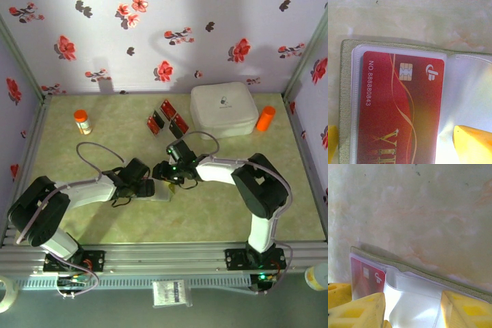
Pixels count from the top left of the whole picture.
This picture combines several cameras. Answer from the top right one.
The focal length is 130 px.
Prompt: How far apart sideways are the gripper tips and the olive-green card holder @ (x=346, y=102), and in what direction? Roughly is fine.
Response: left 3 centimeters

